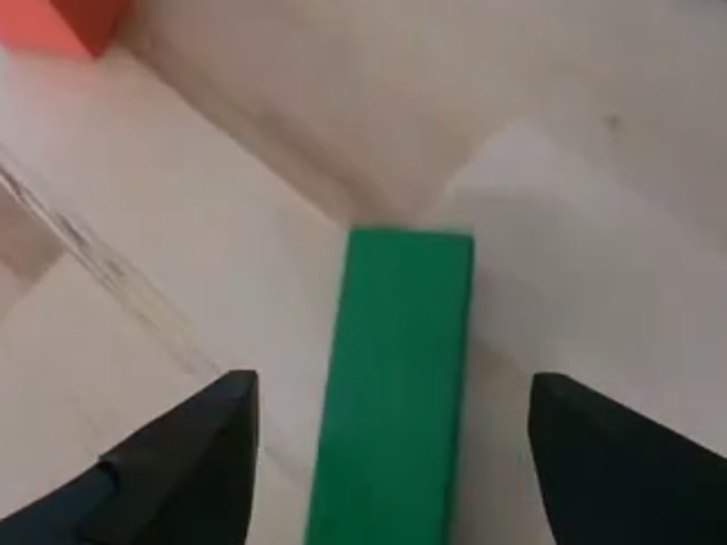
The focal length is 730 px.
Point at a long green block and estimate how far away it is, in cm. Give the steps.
Location: (384, 442)
Edges: (319, 436), (459, 452)
Size in pixels = sqrt((459 - 319)**2 + (452 - 436)**2) = 141 px
Physical size ~ 2.4 cm
Distance from the camera = focal length * physical size / size in pixels = 730 * 2.4 / 141 = 12.4 cm
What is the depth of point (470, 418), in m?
0.136
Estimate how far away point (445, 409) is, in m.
0.123
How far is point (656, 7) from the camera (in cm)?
15.7
